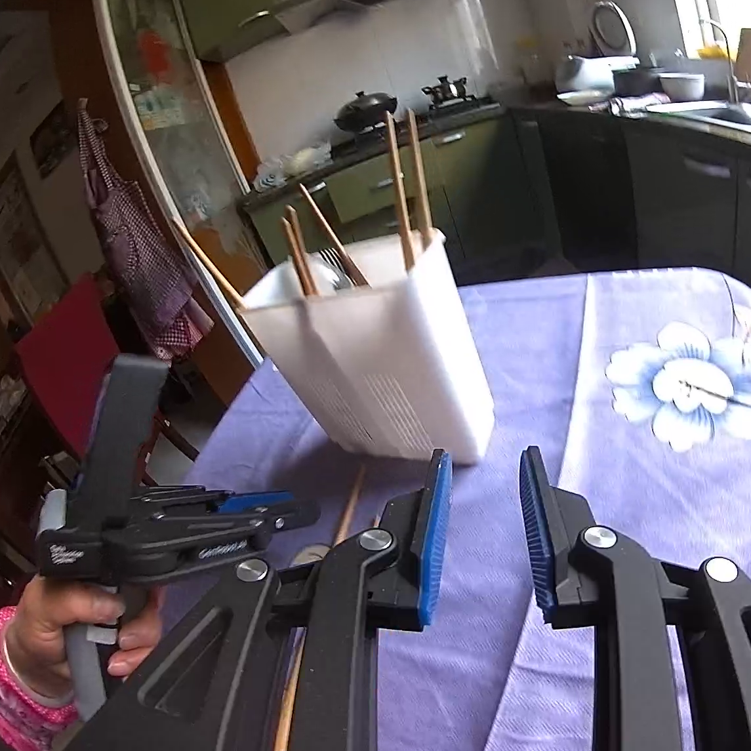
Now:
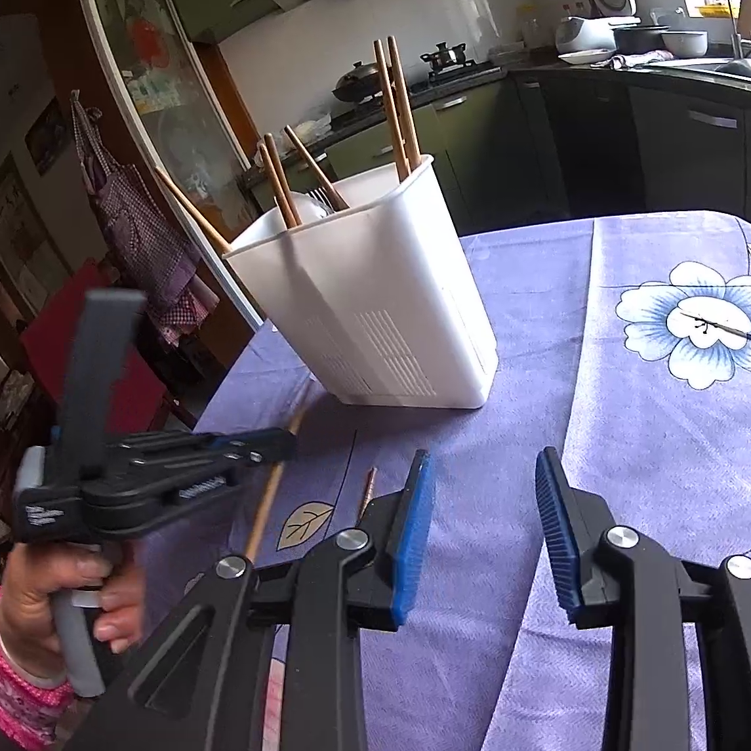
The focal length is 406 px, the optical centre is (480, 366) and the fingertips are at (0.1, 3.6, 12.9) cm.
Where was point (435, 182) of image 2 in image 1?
[443, 255]
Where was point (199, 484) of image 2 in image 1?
[220, 546]
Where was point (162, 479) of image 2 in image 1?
[183, 536]
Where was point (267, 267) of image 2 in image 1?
[282, 328]
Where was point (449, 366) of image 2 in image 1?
[449, 428]
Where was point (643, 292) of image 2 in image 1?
[632, 354]
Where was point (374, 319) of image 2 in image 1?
[383, 383]
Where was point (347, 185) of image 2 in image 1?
[359, 251]
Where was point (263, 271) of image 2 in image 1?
[277, 331]
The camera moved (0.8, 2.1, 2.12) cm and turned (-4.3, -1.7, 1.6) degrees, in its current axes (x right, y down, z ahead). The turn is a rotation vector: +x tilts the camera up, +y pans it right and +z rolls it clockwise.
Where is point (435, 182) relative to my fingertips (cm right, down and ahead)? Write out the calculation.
Same point in image 1: (443, 255)
Lens distortion: too large to triangulate
Estimated depth ≈ 19.9 cm
Right of the camera ≈ -2.4 cm
Down from the camera ≈ -9.8 cm
Offset = (right, down, depth) − fingertips = (-2.4, -9.8, 19.9) − (0.1, 3.6, 12.9) = (-2.5, -13.4, 7.0) cm
If I closed now, would that point be between the fingertips? no
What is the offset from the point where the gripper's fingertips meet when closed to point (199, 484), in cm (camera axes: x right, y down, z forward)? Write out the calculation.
Same point in image 1: (220, 546)
Lens distortion: too large to triangulate
Estimated depth ≈ 13.6 cm
Right of the camera ≈ -11.9 cm
Down from the camera ≈ 5.0 cm
Offset = (right, down, depth) − fingertips = (-11.9, 5.0, 13.6) − (0.1, 3.6, 12.9) = (-12.0, 1.4, 0.7) cm
If I closed now, would that point be between the fingertips? no
